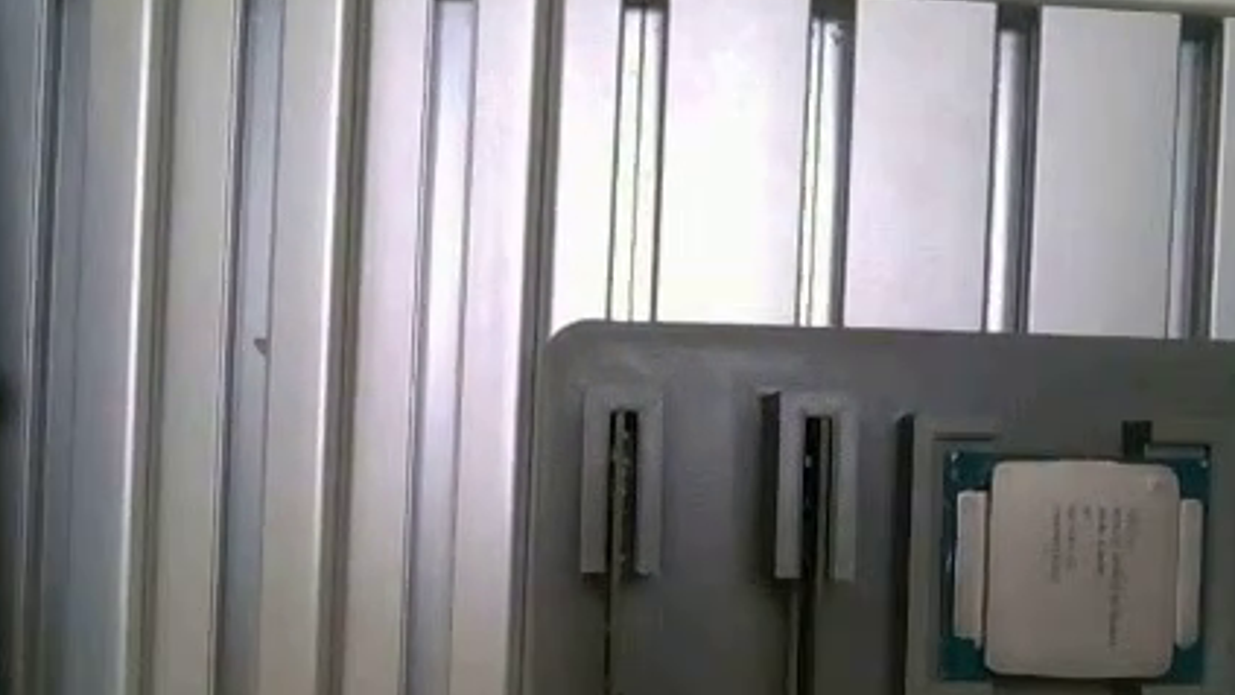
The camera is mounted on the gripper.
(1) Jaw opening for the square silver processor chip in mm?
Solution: 37 mm.
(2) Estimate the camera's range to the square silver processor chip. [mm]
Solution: 222 mm.
